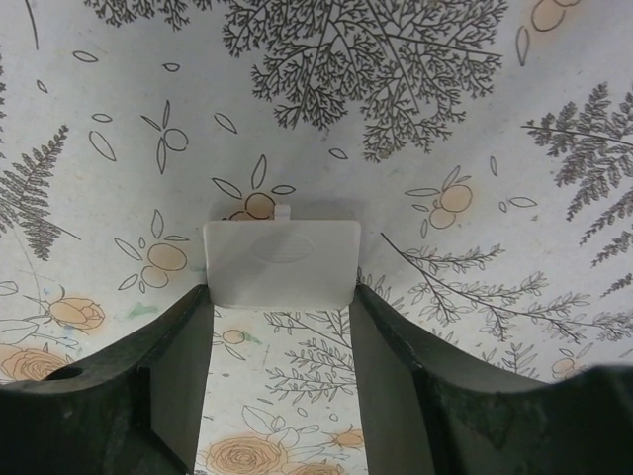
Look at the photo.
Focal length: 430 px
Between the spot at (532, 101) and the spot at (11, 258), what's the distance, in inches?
6.5 inches.
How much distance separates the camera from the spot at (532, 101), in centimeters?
12.2 centimeters.
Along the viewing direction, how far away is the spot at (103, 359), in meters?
0.081 meters.
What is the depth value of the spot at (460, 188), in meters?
0.135 meters.
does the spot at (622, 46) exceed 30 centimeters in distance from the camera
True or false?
False.
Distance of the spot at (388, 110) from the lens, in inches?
4.7 inches.
